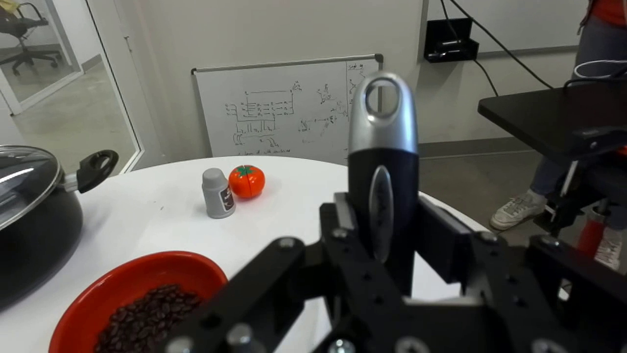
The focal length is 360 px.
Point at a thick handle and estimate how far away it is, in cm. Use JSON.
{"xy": [96, 167], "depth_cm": 47.4}
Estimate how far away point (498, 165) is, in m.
2.161
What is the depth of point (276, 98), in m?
1.962
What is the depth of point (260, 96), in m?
1.951
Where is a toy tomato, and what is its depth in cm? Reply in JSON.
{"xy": [247, 178], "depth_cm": 57.1}
